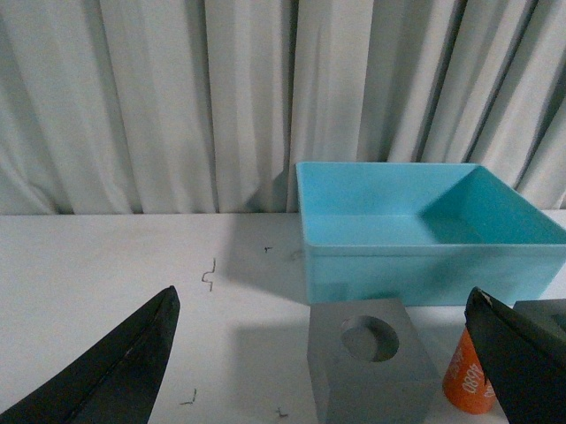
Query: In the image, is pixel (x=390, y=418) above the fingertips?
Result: No.
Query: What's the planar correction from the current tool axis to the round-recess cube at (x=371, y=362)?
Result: Aligning the claw with the round-recess cube at (x=371, y=362) in gripper coordinates takes 6.3 centimetres to the right and 17.5 centimetres down.
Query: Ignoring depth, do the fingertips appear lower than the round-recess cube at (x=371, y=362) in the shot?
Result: No.
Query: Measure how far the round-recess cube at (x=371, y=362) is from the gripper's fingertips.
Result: The straight-line distance between the gripper tips and the round-recess cube at (x=371, y=362) is 21.6 centimetres.
